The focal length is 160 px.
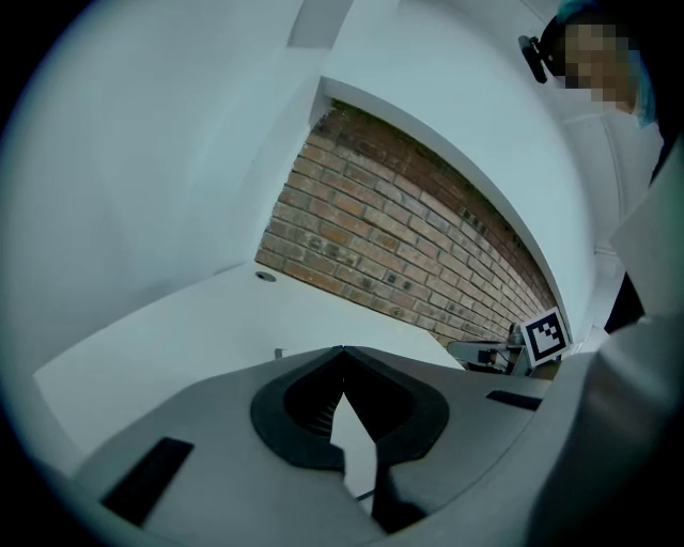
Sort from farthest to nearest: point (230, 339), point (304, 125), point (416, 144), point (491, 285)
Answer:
1. point (491, 285)
2. point (416, 144)
3. point (304, 125)
4. point (230, 339)

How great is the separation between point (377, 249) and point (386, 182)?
0.258m

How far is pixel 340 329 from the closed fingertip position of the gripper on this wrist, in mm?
289

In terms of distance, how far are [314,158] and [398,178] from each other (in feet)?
1.045

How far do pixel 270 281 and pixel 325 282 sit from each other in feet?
0.666

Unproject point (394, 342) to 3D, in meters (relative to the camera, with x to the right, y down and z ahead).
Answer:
(0.154, 0.210, 0.444)

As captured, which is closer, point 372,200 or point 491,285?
point 372,200

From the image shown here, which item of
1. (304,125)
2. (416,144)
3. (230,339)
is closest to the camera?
(230,339)

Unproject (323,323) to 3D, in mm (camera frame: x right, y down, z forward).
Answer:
(-47, 125, 379)

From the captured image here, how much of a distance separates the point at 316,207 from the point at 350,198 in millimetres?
123

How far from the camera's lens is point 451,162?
49.6 centimetres

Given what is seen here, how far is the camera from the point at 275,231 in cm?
54.3

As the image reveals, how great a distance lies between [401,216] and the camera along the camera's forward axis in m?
0.582

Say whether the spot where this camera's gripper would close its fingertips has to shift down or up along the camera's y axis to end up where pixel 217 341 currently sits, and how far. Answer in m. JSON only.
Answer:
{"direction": "down", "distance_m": 0.044}

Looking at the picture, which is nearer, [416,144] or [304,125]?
[304,125]

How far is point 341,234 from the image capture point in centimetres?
57.0

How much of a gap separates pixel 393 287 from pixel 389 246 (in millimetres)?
169

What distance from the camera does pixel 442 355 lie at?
495 millimetres

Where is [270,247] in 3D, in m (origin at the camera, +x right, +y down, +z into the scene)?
(-0.258, -0.087, 0.552)

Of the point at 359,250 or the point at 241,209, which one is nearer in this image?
the point at 241,209

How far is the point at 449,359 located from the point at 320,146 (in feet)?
2.959

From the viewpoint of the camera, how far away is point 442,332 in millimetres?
724

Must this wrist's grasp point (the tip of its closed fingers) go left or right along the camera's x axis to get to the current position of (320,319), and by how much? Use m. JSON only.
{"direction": "left", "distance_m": 0.064}

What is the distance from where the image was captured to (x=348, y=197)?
1.798 feet

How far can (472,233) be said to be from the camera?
0.636 m

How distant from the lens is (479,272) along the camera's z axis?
2.250 ft

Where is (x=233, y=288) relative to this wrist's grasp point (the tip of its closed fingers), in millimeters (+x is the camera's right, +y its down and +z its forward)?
(-256, -14, 217)
